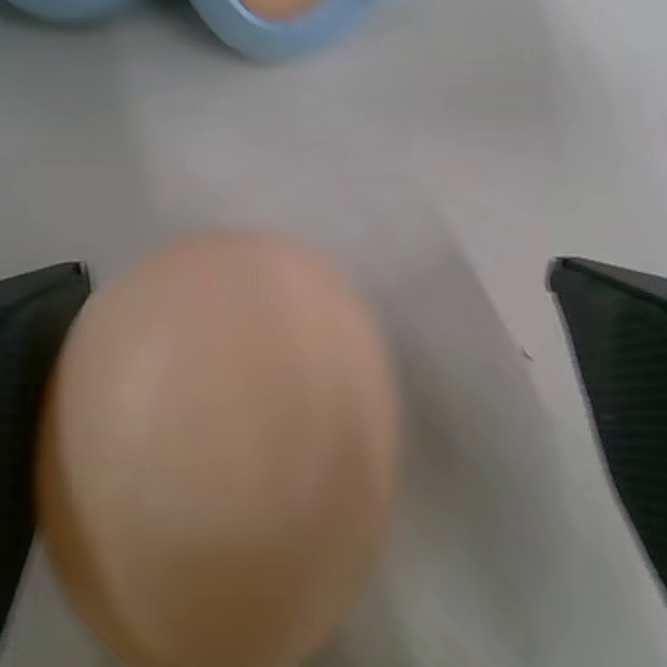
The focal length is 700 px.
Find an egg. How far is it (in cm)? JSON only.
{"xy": [217, 472], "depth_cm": 7.1}
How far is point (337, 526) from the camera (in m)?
0.07
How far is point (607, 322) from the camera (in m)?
0.09
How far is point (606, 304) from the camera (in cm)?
8.7
